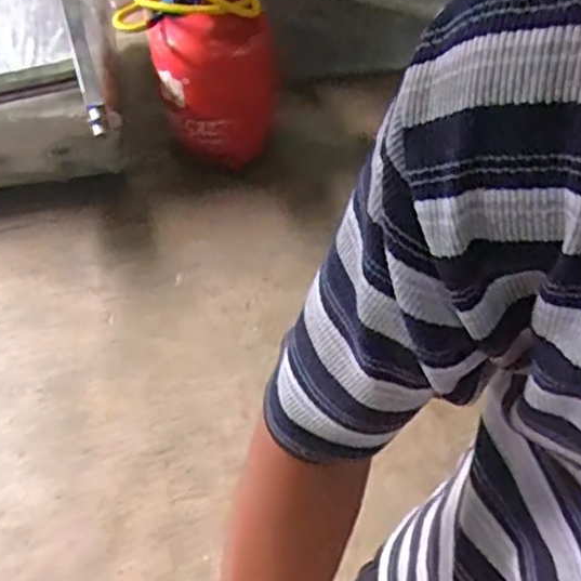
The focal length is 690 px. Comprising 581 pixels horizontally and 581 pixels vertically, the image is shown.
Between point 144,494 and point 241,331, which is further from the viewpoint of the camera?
point 241,331

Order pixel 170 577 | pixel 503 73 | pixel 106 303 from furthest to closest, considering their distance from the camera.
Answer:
pixel 106 303 > pixel 170 577 > pixel 503 73

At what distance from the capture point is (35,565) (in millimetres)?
1392

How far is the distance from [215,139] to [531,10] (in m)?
1.729

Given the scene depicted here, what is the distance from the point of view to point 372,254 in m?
0.304

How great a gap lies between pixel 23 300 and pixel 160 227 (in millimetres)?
416

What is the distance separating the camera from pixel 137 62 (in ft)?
6.495

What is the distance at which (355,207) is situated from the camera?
0.332m

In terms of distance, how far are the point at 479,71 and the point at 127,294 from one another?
163.6 centimetres

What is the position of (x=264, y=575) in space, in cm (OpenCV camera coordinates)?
(-1.6, 17.6, 43.5)

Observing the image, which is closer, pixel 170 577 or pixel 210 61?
pixel 170 577

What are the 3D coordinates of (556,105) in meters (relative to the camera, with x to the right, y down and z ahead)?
(0.084, -0.059, 0.222)

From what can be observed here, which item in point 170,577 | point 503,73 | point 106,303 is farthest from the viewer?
point 106,303

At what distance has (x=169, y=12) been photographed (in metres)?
1.565

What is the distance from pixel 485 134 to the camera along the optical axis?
0.781ft

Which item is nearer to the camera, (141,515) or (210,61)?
(141,515)

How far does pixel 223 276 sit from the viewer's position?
180.4cm

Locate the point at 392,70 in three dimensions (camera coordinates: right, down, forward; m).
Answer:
(0.312, -0.675, 2.123)

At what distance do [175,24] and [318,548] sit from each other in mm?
1413

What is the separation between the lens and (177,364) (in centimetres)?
165.3

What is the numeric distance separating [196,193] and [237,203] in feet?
0.404

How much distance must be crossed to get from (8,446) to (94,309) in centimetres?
39.9

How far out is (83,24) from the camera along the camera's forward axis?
5.541 ft
